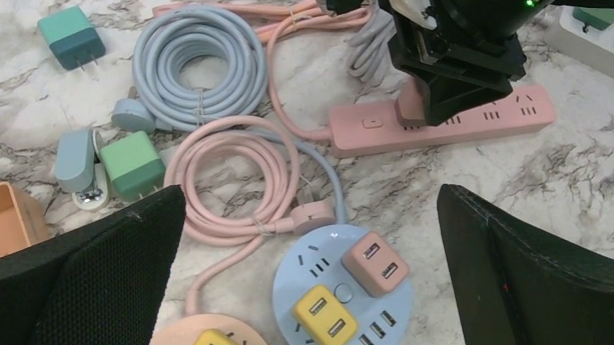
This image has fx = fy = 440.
> If the pink power strip tows the teal plug @ column 67, row 30 behind it, which way is the pair heading in the image, right or left?
right
> To drag the yellow plug @ column 321, row 314 away from the teal plug @ column 67, row 30, should I pull it leftward in the picture?
no
